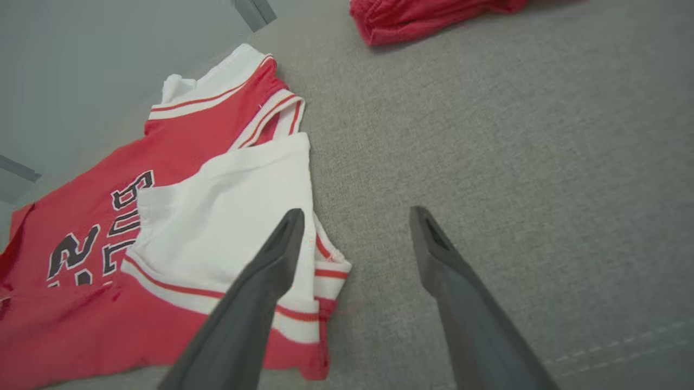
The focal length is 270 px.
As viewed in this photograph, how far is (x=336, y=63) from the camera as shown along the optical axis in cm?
21.9

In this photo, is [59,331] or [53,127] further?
[53,127]

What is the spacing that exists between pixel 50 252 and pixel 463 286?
1.279ft

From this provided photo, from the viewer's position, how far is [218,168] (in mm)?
180

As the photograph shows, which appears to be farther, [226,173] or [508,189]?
[226,173]

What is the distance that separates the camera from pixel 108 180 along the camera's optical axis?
277 mm

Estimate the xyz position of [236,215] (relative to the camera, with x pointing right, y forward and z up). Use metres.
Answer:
(-0.069, 0.165, -0.014)

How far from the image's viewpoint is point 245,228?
0.522 feet

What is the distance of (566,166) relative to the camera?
116 mm

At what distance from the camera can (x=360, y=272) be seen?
133 mm

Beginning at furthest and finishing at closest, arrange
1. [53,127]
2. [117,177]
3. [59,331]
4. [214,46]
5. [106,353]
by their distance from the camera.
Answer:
[53,127] > [214,46] > [117,177] > [59,331] > [106,353]

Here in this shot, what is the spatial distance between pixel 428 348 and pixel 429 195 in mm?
70

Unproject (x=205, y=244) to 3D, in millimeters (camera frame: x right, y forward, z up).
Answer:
(-87, 162, -31)

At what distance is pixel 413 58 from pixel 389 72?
0.064 feet

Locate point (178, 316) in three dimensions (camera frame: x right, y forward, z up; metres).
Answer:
(-0.097, 0.149, -0.071)

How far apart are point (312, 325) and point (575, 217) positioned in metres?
0.120

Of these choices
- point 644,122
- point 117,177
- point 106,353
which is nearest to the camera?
point 644,122

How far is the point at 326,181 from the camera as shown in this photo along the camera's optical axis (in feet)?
0.534

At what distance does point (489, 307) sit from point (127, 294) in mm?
207

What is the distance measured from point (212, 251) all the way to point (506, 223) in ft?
0.515

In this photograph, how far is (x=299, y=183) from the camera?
0.165m

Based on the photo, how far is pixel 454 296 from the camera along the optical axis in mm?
69

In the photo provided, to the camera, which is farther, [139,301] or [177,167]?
[177,167]
